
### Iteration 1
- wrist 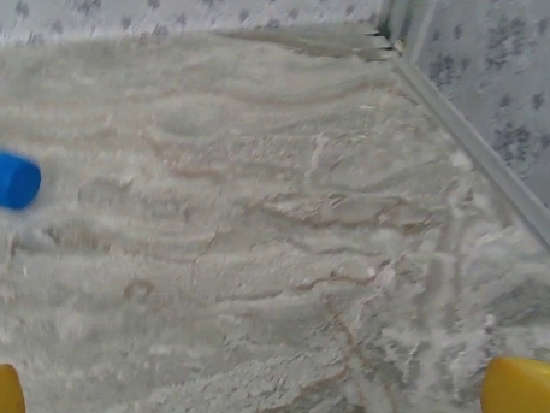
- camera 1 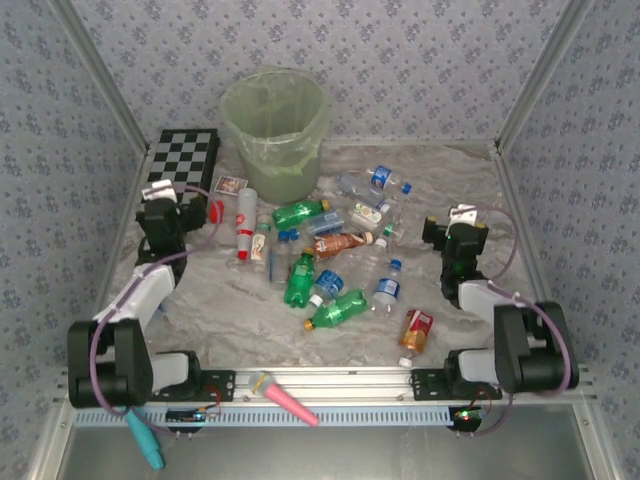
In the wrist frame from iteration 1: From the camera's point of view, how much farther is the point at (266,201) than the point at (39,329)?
Approximately 7.2 centimeters

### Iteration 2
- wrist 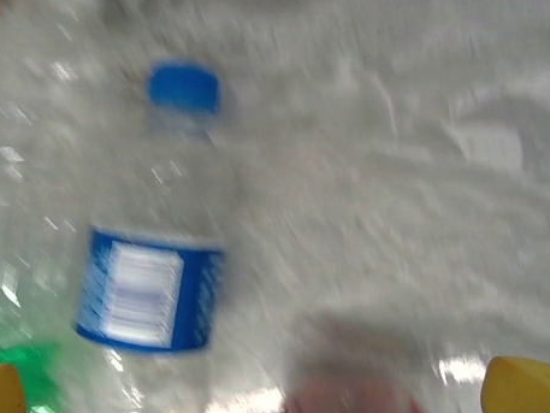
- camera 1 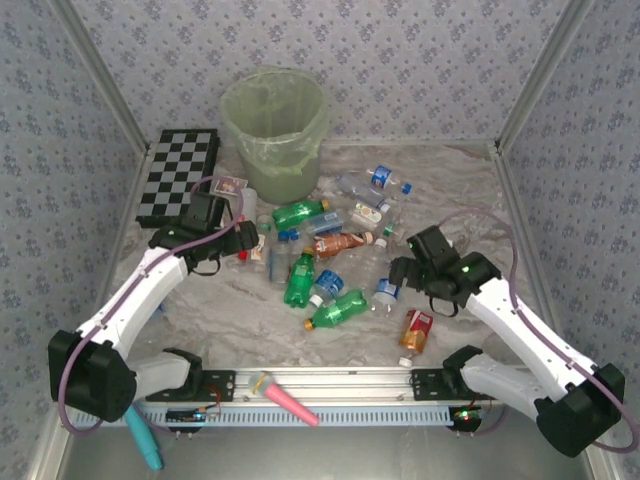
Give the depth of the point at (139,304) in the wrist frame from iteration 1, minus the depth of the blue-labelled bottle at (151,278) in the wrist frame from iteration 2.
6.2 centimeters
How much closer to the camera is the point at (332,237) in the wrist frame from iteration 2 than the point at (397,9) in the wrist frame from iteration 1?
27.9 centimeters

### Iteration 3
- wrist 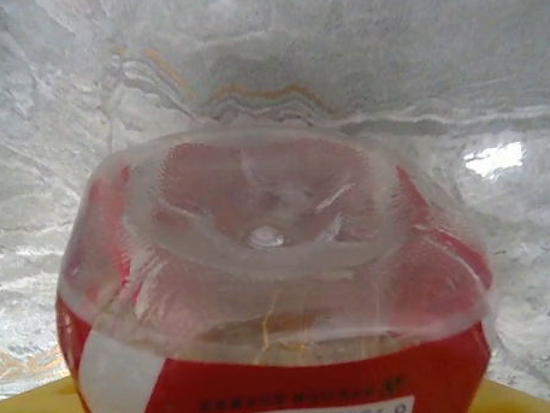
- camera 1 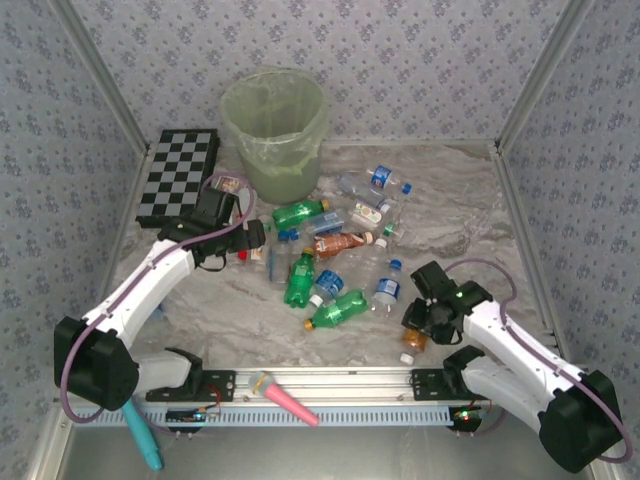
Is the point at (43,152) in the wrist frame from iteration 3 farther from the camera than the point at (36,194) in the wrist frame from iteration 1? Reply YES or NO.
NO
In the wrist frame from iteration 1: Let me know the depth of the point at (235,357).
Approximately 21.7 centimeters
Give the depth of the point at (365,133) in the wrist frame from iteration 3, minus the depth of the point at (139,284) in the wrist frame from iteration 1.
-13.9 centimeters
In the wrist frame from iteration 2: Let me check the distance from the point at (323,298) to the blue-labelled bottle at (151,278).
Approximately 8.4 centimeters
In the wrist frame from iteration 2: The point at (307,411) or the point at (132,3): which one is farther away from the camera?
The point at (132,3)
